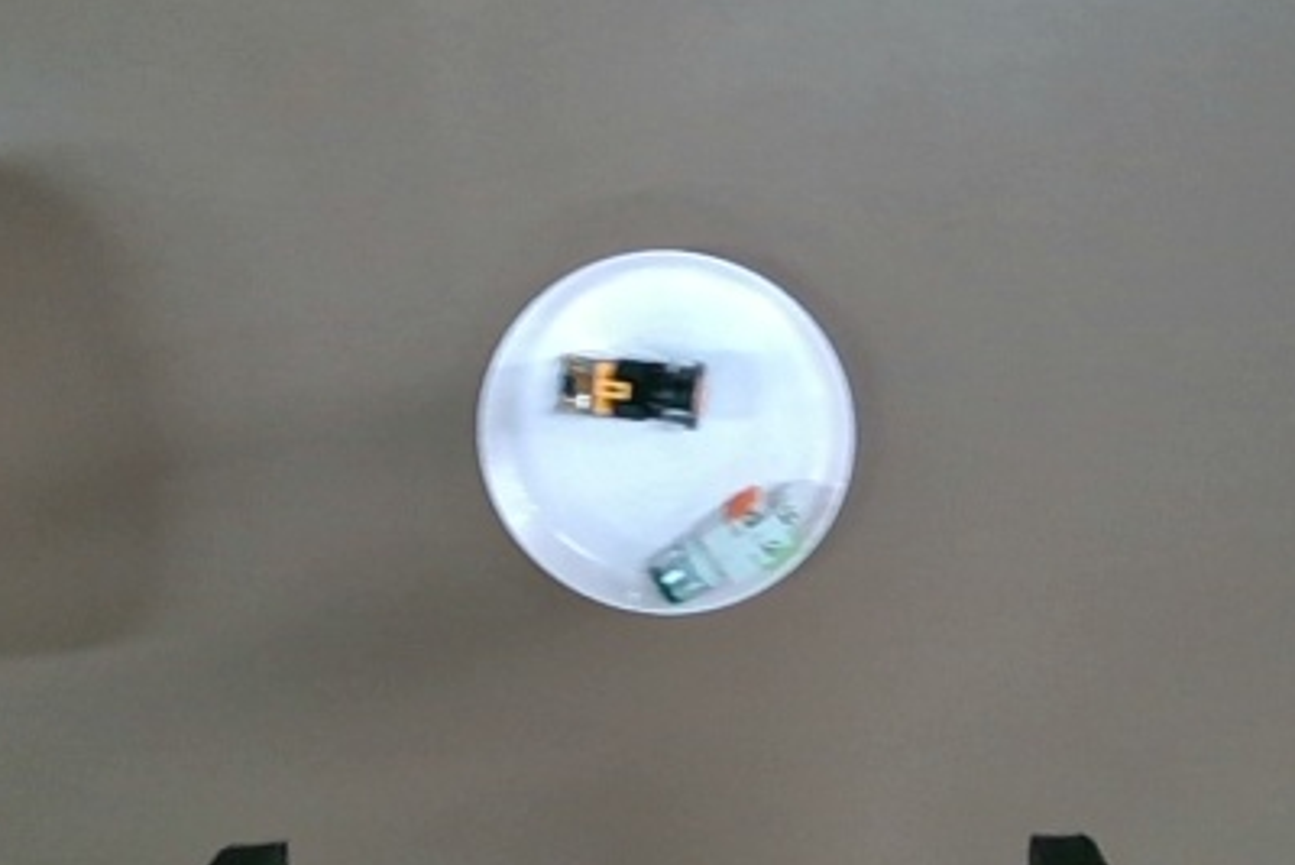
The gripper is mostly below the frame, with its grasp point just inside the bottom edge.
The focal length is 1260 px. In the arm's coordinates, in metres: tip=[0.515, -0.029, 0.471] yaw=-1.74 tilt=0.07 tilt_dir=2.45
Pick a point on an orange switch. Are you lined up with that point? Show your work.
Orange switch: at (619, 390)
Going straight down, the gripper lands at: (744, 357)
Error right in the image ≈ -0.059 m
Error up in the image ≈ -0.010 m
Image right, in the arm's axes = (cos(yaw), sin(yaw)) = (cos(-1.74), sin(-1.74)) = (-0.168, -0.986)
Image up, in the arm's axes = (-sin(yaw), cos(yaw)) = (0.986, -0.168)
Move = error right × image right + error up × image up = -0.059 × (-0.168, -0.986) + (-0.010) × (0.986, -0.168) = (0.000, 0.060) m
Goal = tip + move = (0.515, -0.029) + (0.000, 0.060) = (0.515, 0.031) m
Distance to move = √(0.000² + 0.060²) = 0.060 m
Lined up (within 0.02 m)? 0.060 ≥ 0.02, so no
